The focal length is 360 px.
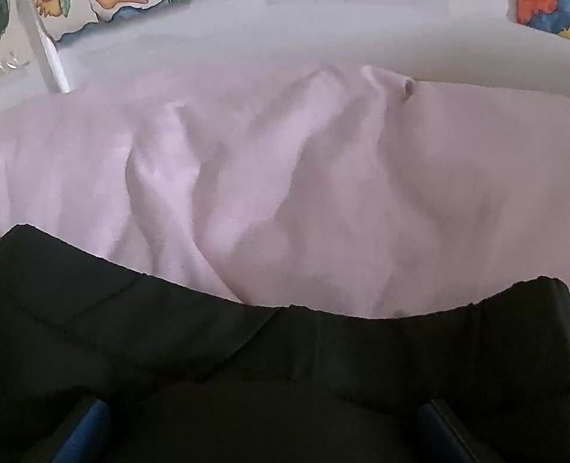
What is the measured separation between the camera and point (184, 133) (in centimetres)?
25.4

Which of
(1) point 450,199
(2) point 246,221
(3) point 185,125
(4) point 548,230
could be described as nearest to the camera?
(4) point 548,230

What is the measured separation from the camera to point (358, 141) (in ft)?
0.74

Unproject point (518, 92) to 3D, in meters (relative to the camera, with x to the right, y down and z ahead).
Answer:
(0.180, -0.117, 0.224)

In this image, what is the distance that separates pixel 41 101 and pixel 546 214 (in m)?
0.49

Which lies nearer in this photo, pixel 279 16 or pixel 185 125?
pixel 185 125

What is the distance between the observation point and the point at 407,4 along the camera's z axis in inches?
11.04

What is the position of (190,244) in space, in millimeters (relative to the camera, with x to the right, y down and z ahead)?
(-51, 6, 191)

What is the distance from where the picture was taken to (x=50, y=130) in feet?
0.88

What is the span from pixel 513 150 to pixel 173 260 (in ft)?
0.66

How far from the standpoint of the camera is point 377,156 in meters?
0.21

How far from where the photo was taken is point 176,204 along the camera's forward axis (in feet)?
0.69

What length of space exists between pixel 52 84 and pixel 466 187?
0.54 metres

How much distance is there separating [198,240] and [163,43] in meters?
0.30

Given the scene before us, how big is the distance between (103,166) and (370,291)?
20.0 centimetres

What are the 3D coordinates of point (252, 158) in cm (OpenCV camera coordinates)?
(-2.0, -4.6, 22.6)

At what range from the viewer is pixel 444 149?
19.3 cm

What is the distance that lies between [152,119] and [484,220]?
0.24 m

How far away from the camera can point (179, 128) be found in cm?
25.8

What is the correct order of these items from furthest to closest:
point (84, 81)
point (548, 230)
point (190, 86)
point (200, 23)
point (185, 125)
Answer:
point (84, 81)
point (200, 23)
point (190, 86)
point (185, 125)
point (548, 230)

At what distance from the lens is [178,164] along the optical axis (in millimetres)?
232

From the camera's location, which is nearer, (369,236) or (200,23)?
(369,236)

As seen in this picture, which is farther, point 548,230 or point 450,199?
point 450,199
